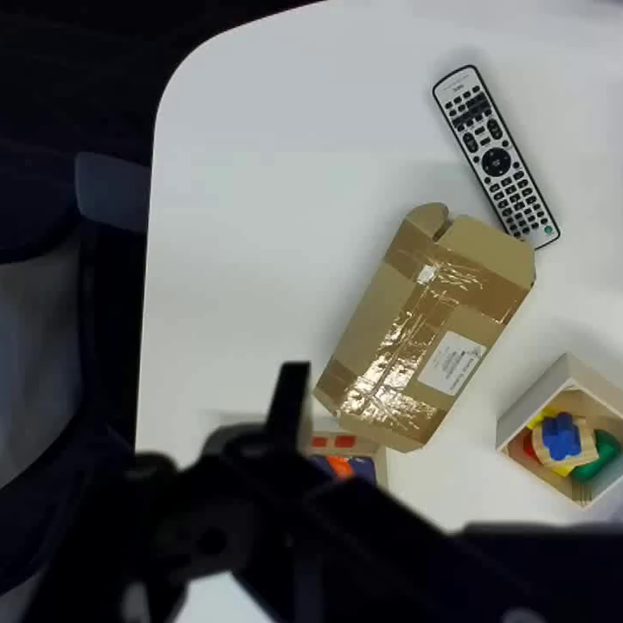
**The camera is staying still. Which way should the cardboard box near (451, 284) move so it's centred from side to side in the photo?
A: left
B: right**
A

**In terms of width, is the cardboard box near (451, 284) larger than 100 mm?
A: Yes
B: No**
A

